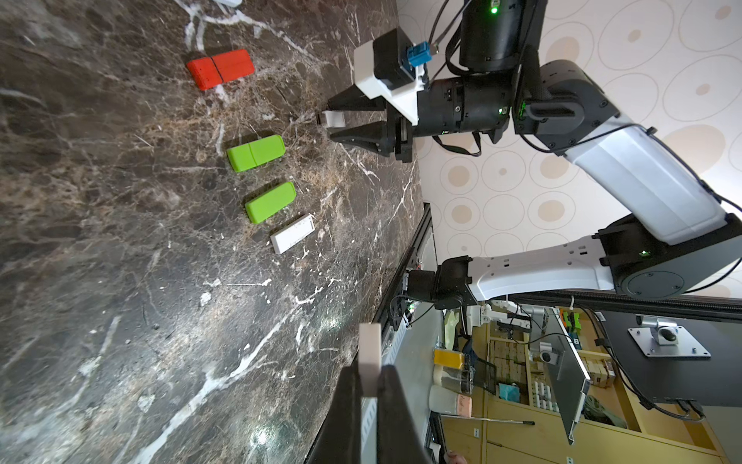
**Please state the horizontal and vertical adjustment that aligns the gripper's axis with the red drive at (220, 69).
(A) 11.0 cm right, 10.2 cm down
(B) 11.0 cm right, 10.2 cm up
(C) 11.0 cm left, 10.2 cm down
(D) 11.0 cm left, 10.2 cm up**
D

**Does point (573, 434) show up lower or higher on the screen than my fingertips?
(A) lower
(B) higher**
A

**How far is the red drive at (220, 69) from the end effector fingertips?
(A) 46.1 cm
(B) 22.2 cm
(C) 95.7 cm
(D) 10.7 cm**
B

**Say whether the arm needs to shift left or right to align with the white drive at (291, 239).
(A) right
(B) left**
B

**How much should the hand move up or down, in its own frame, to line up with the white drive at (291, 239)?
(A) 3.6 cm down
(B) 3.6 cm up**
A

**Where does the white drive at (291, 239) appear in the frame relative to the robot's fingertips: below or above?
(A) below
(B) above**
B

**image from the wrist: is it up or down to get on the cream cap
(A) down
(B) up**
B

